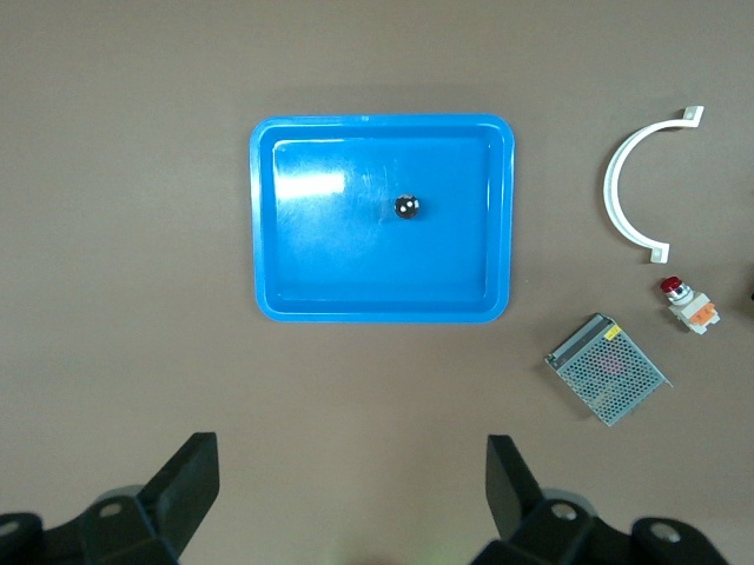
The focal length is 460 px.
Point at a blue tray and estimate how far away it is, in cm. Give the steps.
Position in the image: (338, 253)
Edges: (252, 218), (510, 218)
Apparent size = 510 - 252 = 258 px
Actual size ≈ 33.4 cm
Depth = focal length × actual size / apparent size = 460 × 33.4 / 258 = 59.6 cm
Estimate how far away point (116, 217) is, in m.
0.625
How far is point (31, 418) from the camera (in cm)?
67.8
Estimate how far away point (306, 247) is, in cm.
62.3
